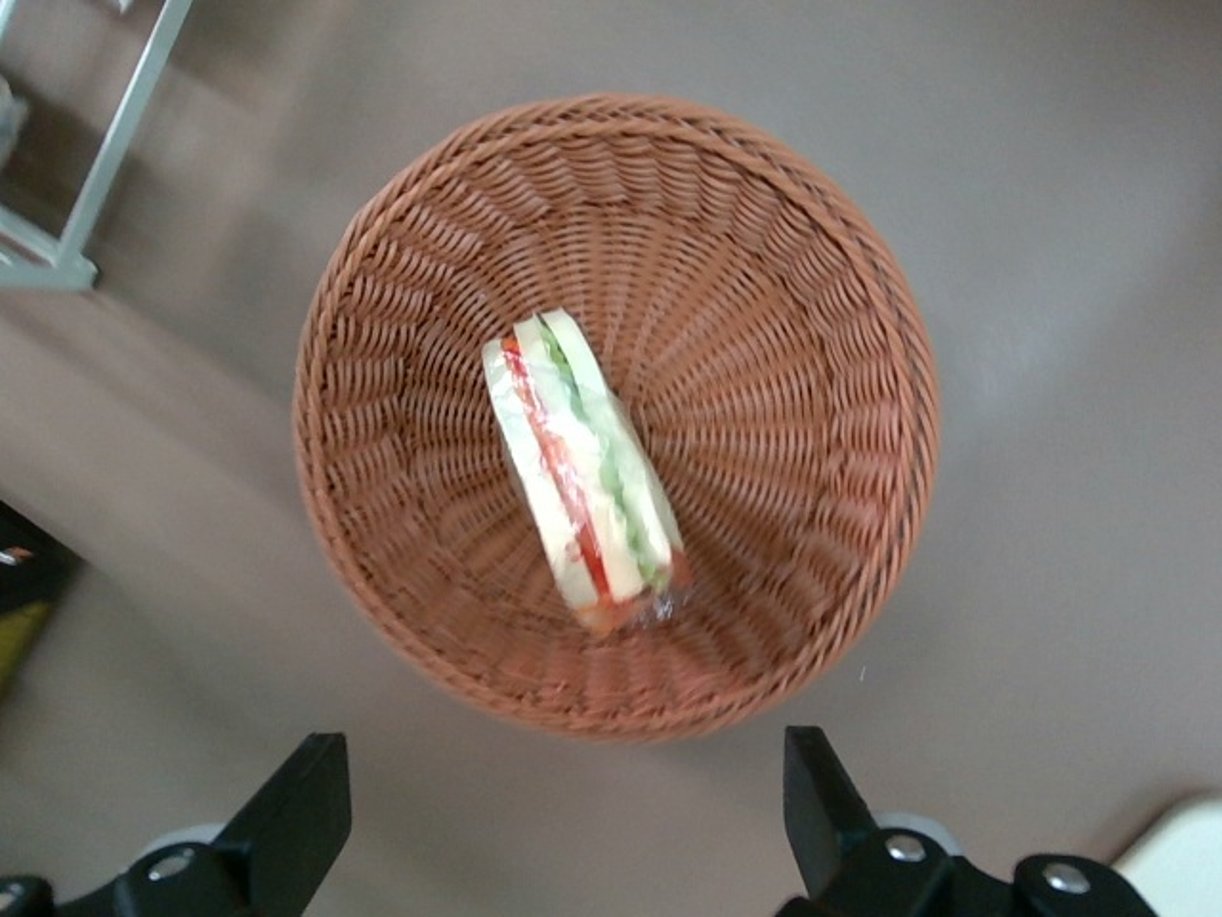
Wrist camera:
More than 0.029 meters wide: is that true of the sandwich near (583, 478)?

Yes

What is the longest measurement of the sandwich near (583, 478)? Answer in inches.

Around 5.8 inches

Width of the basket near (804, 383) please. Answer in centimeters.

Around 29.4 centimeters

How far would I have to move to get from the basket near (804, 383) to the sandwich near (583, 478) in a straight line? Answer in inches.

Around 4.7 inches

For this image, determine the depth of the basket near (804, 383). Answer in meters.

Around 0.363 meters

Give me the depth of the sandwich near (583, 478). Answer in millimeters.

Around 335 millimeters

